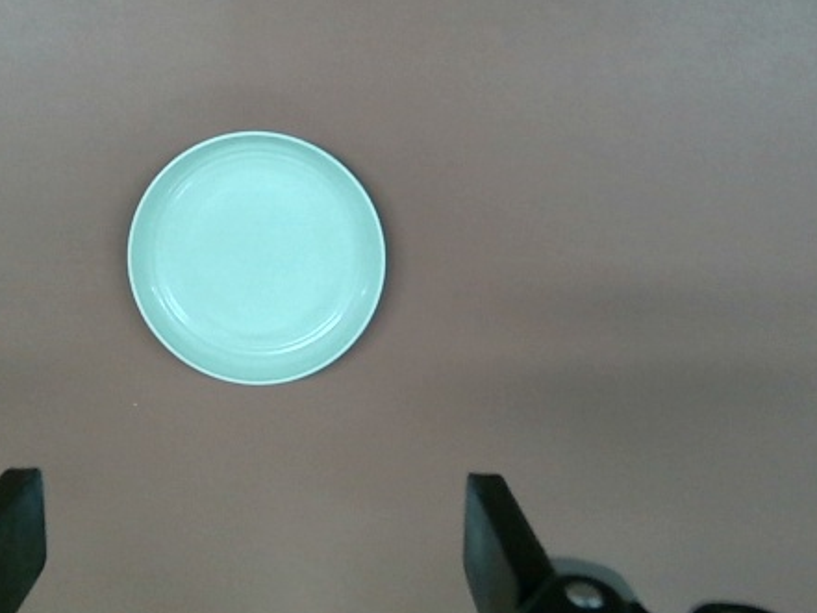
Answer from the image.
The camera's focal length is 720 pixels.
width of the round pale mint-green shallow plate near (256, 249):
0.198 m
